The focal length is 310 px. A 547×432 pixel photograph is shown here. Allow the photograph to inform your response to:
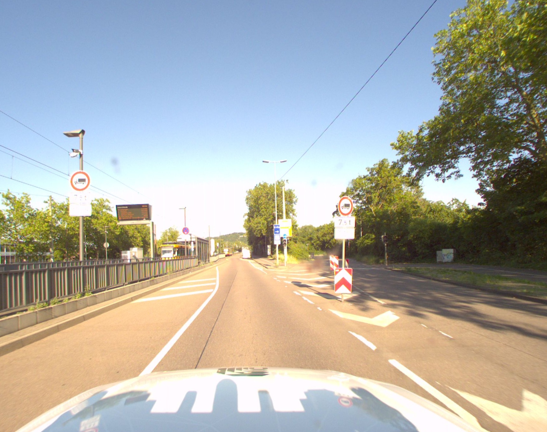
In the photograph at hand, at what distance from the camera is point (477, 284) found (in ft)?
44.9

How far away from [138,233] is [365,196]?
187 ft

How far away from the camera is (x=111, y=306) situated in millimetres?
8115

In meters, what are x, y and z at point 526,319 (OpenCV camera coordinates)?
(5.61, 2.35, 7.51)

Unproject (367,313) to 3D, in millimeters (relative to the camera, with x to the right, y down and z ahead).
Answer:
(2354, 2502, 8109)

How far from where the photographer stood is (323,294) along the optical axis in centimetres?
1186

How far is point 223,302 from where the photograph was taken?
400 inches

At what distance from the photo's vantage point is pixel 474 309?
879 cm

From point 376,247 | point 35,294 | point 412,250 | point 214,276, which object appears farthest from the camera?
point 376,247

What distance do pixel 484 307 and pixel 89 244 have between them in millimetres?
64611

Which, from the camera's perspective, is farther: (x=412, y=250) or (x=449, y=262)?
(x=412, y=250)

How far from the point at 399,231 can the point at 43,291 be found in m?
36.1

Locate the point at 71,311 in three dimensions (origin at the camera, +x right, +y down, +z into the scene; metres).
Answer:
(-4.93, 2.27, 6.82)

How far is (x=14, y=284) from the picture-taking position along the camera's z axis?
17.3 feet

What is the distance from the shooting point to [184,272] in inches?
803

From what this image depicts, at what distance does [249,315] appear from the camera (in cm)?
770

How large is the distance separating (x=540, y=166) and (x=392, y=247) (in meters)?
18.7

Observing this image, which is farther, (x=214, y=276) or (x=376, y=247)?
(x=376, y=247)

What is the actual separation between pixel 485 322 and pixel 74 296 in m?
9.76

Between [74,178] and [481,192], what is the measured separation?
30590 millimetres

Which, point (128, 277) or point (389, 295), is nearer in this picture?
point (128, 277)

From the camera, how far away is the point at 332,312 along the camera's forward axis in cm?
829

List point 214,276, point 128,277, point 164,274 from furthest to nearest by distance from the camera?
point 214,276 > point 164,274 > point 128,277
